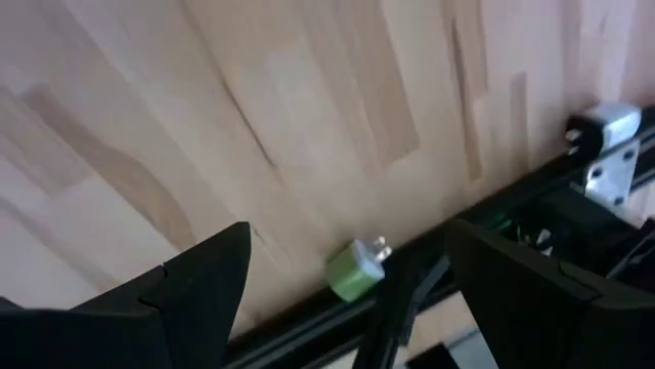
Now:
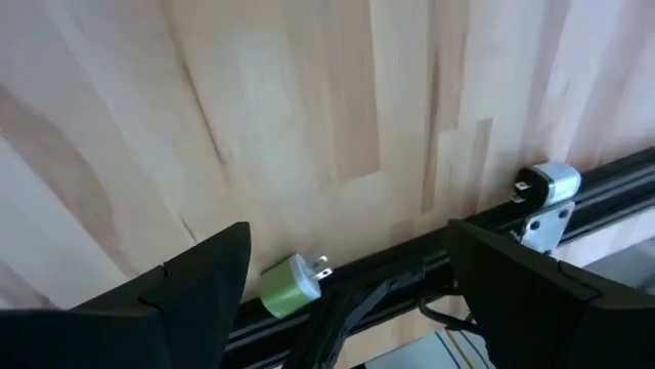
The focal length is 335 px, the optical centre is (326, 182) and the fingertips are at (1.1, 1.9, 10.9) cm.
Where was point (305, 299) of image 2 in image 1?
[370, 281]
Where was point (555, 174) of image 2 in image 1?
[608, 117]
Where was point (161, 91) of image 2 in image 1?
[211, 114]
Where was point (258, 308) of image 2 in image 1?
[329, 295]
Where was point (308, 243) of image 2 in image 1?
[365, 227]
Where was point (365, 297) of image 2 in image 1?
[427, 273]
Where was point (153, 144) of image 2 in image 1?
[212, 160]
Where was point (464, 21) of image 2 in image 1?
out of view
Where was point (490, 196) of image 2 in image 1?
[541, 151]
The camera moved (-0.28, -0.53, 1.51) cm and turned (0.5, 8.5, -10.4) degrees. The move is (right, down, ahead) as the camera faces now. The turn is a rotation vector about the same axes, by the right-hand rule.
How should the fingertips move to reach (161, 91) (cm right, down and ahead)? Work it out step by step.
Same point in image 1: (211, 114)
Lens distortion: small
Without the rotation = (211, 114) rotated by (-0.5, -8.5, 10.4) degrees = (168, 87)
Parallax in x = 168 - 161 = 7 px, too small to triangulate
Depth by eye: about 15.7 cm
Right of the camera = (x - centre x) * depth / focal length = (161 - 326) * 15.7 / 335 = -7.7 cm
Down from the camera = (y - centre y) * depth / focal length = (91 - 182) * 15.7 / 335 = -4.3 cm
Offset = (right, down, depth) - fingertips = (-7.7, -4.3, 15.7) - (1.1, 1.9, 10.9) = (-8.8, -6.2, 4.8) cm
Between the fingers? no
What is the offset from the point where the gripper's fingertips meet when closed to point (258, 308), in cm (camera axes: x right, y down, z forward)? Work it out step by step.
Same point in image 1: (329, 295)
Lens distortion: small
Without the rotation = (329, 295) rotated by (-0.5, -8.5, 10.4) degrees = (258, 294)
Parallax in y = 294 - 308 = -14 px
Pixels from centre = 294 - 182 = 112 px
Depth = (focal length * move down - pixels from centre * move ahead) / parallax = (335 * (-0.53) - 112 * 1.51) / (-14) = (-177.55 - 169.12) / (-14) = -346.67 / (-14) = 24.8 cm
Right of the camera = (x - centre x) * depth / focal length = (258 - 326) * 24.8 / 335 = -5.0 cm
Down from the camera = (y - centre y) * depth / focal length = (308 - 182) * 24.8 / 335 = 9.3 cm
Offset = (right, down, depth) - fingertips = (-5.0, 9.3, 24.8) - (1.1, 1.9, 10.9) = (-6.1, 7.4, 13.9) cm
Between the fingers? no
